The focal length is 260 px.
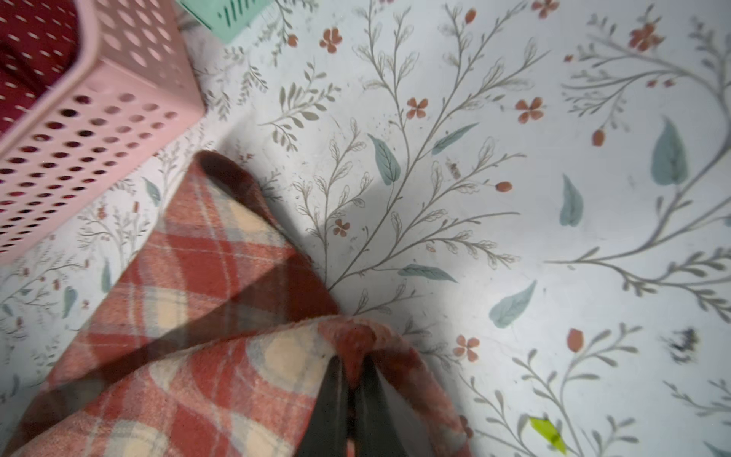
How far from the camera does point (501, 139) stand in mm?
156

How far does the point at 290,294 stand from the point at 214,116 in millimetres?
159

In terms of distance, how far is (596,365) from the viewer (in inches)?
5.40

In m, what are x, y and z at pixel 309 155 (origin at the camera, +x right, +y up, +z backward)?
(-0.035, 0.049, -0.194)

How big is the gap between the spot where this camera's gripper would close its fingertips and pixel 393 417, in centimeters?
7.9

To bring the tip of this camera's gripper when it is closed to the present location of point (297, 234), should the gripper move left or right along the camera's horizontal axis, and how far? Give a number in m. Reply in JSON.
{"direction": "left", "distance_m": 0.045}

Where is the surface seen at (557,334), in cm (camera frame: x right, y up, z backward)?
(11.3, -5.7, -14.3)

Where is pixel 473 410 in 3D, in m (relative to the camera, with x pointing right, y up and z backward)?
(0.071, -0.104, -0.154)

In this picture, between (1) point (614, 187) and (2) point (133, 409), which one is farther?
(2) point (133, 409)

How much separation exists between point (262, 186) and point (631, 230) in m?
0.233

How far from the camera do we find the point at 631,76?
0.453 ft

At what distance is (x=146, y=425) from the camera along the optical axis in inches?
7.45

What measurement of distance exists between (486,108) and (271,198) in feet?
0.529

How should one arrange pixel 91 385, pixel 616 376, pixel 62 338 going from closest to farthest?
1. pixel 616 376
2. pixel 91 385
3. pixel 62 338

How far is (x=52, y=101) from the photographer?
155 millimetres

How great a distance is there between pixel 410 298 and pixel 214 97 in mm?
225

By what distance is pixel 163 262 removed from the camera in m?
0.210

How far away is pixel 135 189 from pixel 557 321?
1.158 feet

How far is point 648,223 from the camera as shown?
5.24 inches

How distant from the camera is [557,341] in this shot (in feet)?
0.468

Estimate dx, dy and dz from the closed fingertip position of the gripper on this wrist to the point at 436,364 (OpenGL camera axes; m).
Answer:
(0.050, -0.031, -0.066)

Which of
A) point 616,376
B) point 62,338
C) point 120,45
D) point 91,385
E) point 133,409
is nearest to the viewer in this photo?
point 616,376

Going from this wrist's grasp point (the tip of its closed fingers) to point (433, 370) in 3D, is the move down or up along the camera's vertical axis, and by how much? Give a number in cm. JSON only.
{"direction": "down", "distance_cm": 3.5}

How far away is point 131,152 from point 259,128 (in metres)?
0.119

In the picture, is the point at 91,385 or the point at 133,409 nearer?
the point at 133,409

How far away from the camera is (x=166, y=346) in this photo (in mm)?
215

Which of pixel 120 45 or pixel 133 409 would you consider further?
pixel 133 409
